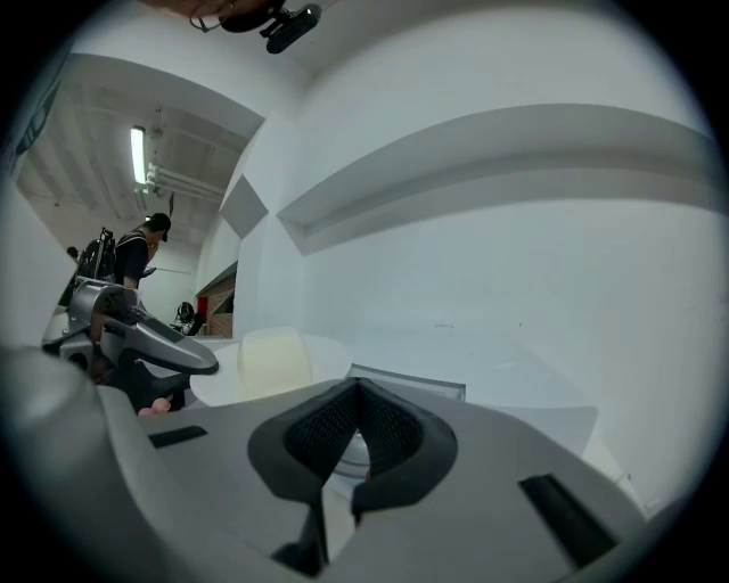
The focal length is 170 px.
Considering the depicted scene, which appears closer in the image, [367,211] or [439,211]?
[439,211]

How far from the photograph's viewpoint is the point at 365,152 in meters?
0.381

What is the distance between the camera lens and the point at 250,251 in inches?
28.97

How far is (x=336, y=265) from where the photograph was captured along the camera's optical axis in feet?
2.044

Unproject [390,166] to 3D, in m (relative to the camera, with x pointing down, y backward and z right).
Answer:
(-0.355, -0.421, 0.073)

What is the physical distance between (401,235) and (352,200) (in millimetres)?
252

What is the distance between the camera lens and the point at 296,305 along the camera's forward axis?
71.6cm

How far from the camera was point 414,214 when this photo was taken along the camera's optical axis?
0.462 meters

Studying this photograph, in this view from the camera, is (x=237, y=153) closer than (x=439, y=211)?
No

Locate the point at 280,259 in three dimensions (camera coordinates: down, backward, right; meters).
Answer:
(-0.140, -0.678, -0.352)

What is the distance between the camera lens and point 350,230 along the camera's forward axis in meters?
0.600

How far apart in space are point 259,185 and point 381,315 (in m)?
0.728

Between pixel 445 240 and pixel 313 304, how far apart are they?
1.727 feet

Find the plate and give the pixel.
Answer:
[218,382]

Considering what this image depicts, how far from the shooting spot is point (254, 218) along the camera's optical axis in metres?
0.701

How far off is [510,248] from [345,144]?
54.3 centimetres

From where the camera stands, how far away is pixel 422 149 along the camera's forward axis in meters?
0.352

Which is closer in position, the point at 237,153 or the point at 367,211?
the point at 367,211
